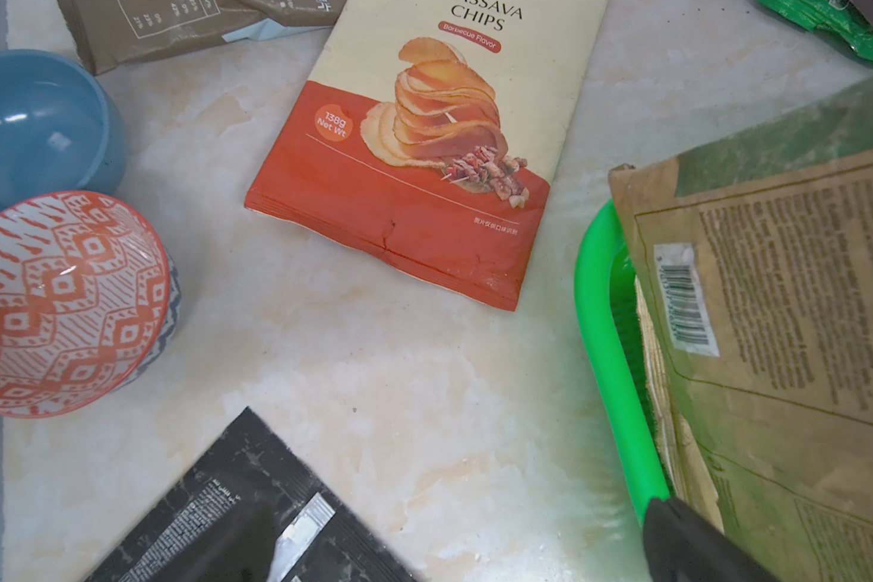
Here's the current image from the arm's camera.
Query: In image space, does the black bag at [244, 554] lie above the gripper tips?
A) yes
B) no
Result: B
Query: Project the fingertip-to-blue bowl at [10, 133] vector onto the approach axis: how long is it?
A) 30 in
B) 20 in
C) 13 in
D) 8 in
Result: D
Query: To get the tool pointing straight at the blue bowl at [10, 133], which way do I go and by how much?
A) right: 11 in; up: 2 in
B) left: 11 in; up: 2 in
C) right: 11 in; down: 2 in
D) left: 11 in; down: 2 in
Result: B
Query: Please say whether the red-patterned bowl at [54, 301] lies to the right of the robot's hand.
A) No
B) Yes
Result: A
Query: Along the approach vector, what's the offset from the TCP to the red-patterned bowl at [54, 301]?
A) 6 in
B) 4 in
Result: A
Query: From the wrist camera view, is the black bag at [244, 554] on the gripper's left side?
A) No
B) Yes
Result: B
